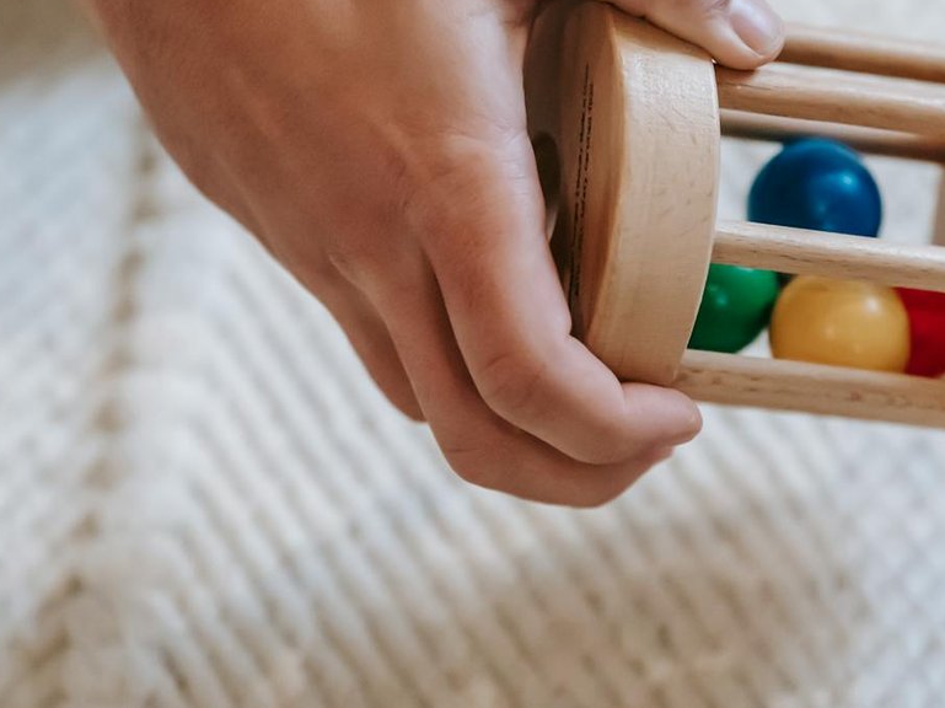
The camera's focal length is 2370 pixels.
The distance between the lens and the wooden dowel rod at pixel x=905, y=266 is 0.48m.
The distance between the lens and the colorful ball inside toy at pixel x=816, y=189 is 0.54m.
The actual length of the colorful ball inside toy at pixel x=816, y=189 is close to 0.03m.
